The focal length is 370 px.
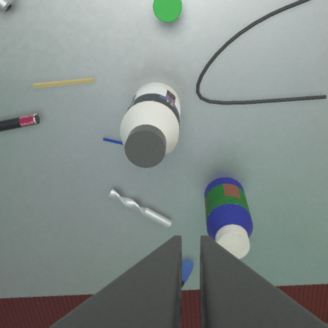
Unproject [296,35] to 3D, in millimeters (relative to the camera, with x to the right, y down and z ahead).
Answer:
(121, -118, 329)

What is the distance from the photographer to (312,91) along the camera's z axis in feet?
1.15

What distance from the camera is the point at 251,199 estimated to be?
407 mm

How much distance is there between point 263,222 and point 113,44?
0.25 metres

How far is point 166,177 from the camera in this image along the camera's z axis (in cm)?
40.2

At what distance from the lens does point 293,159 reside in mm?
382

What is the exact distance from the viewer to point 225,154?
0.39 metres

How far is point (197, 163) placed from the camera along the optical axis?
39.1cm

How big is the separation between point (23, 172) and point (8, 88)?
9.1 centimetres

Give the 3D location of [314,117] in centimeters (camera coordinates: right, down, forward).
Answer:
(15.2, -4.7, 36.1)

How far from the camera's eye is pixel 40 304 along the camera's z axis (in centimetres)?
168.0

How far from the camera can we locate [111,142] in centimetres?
38.7

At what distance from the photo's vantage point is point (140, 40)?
13.40 inches

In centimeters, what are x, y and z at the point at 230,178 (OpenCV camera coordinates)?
(7.3, 1.6, 39.5)
